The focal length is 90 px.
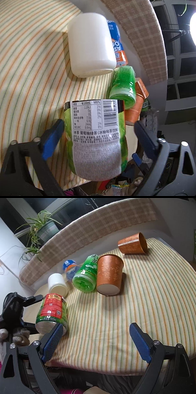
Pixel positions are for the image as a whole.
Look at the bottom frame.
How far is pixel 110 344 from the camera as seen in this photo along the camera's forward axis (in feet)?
0.52

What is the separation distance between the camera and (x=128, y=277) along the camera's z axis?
23.0 centimetres

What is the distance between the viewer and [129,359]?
123mm

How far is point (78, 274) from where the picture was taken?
232 millimetres

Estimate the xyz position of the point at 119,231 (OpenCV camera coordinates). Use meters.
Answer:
(0.093, -0.280, 0.327)

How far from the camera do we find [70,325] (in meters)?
0.23

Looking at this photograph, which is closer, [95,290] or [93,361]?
[93,361]

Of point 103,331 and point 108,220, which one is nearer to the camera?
point 103,331

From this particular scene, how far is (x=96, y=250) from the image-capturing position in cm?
40.7

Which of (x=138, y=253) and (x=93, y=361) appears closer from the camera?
(x=93, y=361)

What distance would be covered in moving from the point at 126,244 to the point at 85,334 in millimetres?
277

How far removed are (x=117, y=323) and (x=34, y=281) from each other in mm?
654

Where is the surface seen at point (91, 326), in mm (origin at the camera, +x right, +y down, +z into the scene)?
(-14, 68, 201)

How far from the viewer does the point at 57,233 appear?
13.04 inches

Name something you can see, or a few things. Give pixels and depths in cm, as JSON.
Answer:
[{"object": "potted plant", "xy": [43, 229], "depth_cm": 38.2}, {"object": "checked cushion", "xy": [92, 223], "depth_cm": 30.1}]

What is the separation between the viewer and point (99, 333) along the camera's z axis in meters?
0.18

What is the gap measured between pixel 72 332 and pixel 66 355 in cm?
6.3

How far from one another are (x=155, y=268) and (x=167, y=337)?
0.17m
